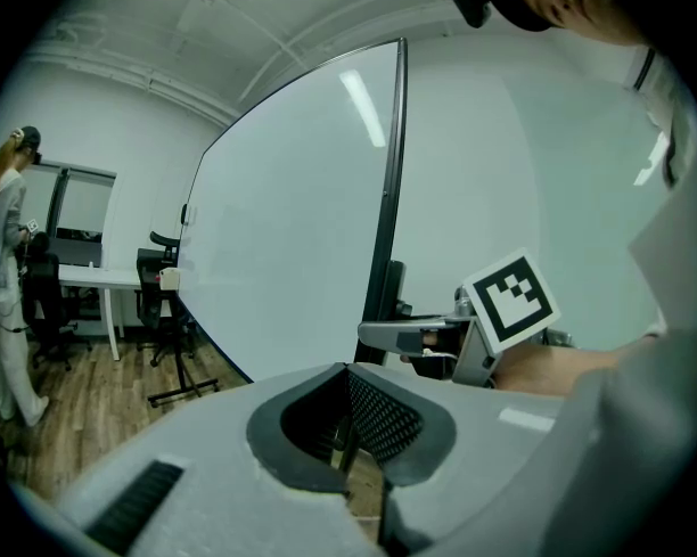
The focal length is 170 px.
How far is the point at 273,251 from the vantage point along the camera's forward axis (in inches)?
12.13

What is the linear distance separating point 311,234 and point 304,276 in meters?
0.07

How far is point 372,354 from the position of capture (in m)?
0.21

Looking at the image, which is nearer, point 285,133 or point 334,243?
point 334,243

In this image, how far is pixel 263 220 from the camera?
1.085 ft

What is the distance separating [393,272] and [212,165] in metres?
0.92

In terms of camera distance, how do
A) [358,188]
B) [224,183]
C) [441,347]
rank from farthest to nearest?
[224,183]
[358,188]
[441,347]

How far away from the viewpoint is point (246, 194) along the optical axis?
1.238ft

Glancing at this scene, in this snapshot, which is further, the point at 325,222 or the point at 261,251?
the point at 261,251

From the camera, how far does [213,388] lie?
3.219 feet

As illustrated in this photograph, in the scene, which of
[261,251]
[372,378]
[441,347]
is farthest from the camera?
[261,251]

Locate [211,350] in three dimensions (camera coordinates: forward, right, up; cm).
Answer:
(145.8, -146.1, -76.3)

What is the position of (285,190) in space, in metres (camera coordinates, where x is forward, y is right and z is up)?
(0.305, -0.123, 0.172)

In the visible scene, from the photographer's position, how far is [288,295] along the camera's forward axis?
284 mm

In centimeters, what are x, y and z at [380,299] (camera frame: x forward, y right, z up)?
(20.4, 3.9, -2.5)

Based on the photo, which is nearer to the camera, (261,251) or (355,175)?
(355,175)

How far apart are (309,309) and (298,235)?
125 millimetres

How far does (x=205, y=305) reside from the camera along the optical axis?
47.4cm

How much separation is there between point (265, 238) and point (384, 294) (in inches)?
10.28

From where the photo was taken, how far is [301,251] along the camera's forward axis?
27.5 cm

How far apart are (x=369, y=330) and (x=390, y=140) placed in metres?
0.27

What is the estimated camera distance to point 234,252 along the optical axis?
38.5cm

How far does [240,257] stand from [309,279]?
8.87 inches
